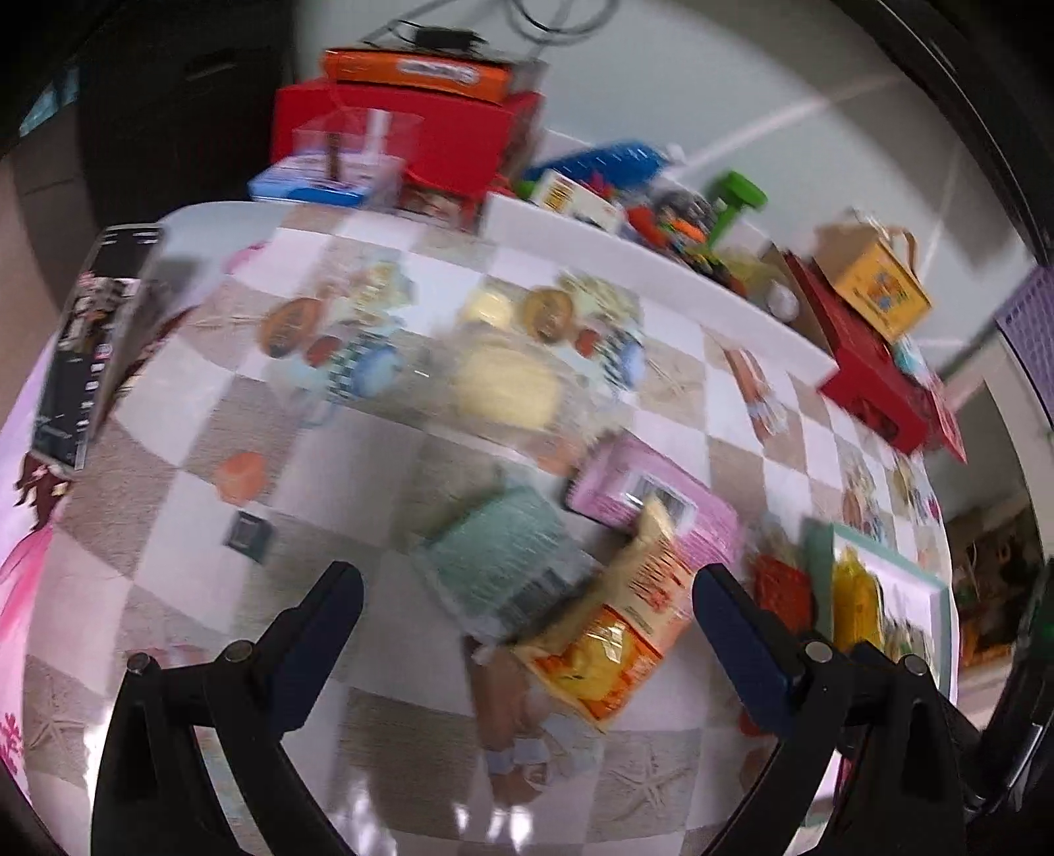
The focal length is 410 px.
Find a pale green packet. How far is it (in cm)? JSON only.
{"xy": [501, 560], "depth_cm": 16.3}
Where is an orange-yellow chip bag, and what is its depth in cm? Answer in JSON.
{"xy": [620, 639], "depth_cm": 15.3}
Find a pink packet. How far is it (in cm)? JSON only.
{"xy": [622, 472], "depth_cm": 20.0}
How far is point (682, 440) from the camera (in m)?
0.263
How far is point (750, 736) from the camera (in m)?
0.172
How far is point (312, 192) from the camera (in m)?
0.288
